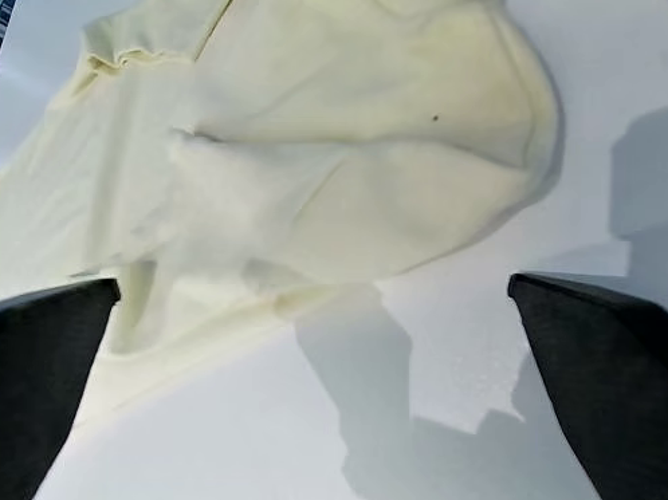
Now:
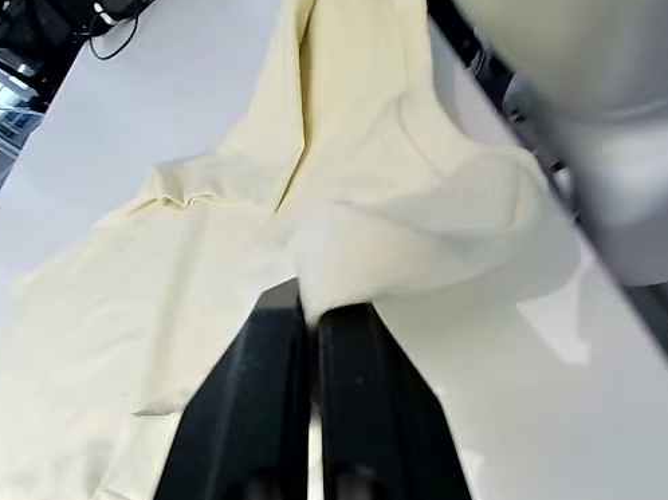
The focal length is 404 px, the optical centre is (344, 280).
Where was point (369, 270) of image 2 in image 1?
moved
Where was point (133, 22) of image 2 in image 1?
out of view
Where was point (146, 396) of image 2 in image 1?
[139, 251]
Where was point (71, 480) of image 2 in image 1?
hidden
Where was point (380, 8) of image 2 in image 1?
out of view
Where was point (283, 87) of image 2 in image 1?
out of view
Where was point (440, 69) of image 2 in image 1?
out of view
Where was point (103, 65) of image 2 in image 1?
out of view
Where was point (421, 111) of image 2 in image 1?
out of view
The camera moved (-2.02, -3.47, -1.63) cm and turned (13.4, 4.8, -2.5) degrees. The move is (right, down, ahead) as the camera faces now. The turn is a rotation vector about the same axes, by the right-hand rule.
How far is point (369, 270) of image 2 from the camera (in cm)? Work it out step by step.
Same point in image 1: it moved, so can't triangulate
Estimated depth ≈ 7.8 cm
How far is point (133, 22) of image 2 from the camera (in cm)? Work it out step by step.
Same point in image 1: out of view, so can't triangulate
Estimated depth ≈ 84.6 cm
